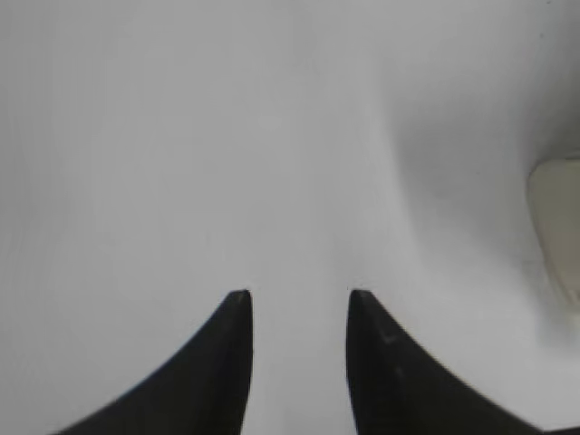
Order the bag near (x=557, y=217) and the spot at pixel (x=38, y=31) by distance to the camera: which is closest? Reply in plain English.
Closer: the bag near (x=557, y=217)

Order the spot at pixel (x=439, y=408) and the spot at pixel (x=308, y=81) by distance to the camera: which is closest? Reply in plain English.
Closer: the spot at pixel (x=439, y=408)

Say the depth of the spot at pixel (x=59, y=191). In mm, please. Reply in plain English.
The depth is 390 millimeters.

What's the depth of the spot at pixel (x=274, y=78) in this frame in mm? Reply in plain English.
I'd say 390 millimeters.

